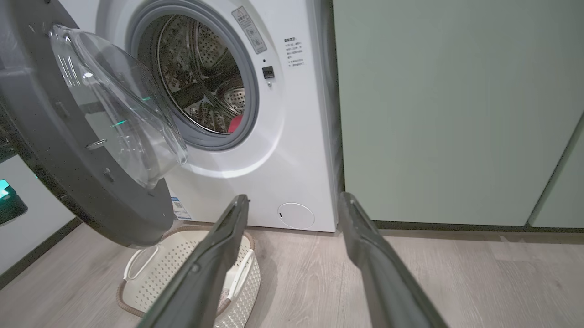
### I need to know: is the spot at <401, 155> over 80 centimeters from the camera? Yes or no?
No.

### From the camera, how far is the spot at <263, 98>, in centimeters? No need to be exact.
Around 49 centimeters.

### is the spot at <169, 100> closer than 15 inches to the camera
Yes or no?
No.

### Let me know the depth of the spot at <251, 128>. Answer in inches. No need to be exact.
Somewhere near 22 inches.

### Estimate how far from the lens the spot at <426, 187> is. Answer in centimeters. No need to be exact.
51 centimeters.

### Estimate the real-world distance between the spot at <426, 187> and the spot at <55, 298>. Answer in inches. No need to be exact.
Best guess: 46 inches.

